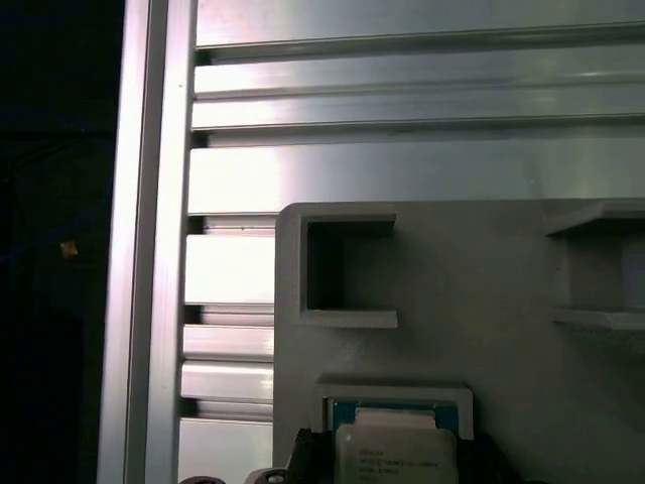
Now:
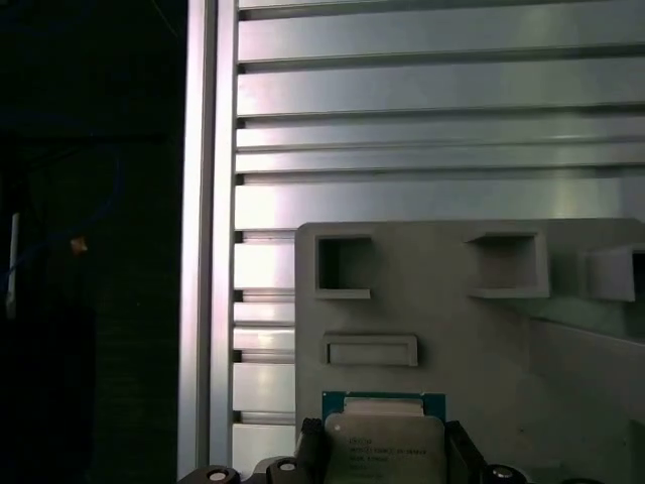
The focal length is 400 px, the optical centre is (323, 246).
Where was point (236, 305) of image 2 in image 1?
[188, 328]
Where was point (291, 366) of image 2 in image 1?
[269, 427]
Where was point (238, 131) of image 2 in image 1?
[197, 69]
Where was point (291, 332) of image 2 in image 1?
[270, 373]
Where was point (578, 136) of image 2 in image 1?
out of view
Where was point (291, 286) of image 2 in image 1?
[272, 302]
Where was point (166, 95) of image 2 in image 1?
hidden
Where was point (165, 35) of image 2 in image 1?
hidden
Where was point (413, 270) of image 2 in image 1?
[463, 279]
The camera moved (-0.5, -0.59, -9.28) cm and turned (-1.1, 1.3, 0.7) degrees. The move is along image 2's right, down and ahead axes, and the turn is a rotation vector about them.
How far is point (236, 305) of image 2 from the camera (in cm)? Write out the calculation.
Same point in image 1: (188, 328)
Lens distortion: small
With the camera's turn undone = (188, 328) rotated by (1.1, -1.3, -0.7) degrees = (179, 322)
Shift in x = 179 − 236 = -57 px
Pixels from centre = 179 − 323 = -144 px
Depth = (focal length × move right − pixels from centre × move ahead) / shift = (400 × (-0.5) − (-144) × (-9.28)) / (-57) = (-200 − 1336.32) / (-57) = -1536.32 / (-57) = 27.0 cm
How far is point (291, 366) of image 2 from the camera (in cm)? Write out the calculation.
Same point in image 1: (269, 427)
Lens distortion: small
With the camera's turn undone = (269, 427) rotated by (1.1, -1.3, -0.7) degrees = (262, 419)
Shift in y = 419 − 366 = 53 px
Pixels from centre = 419 − 246 = 173 px
Depth = (focal length × move down − pixels from centre × move ahead) / shift = (400 × (-0.59) − 173 × (-9.28)) / 53 = (-236 − (-1605.44)) / 53 = 1369.44 / 53 = 25.8 cm
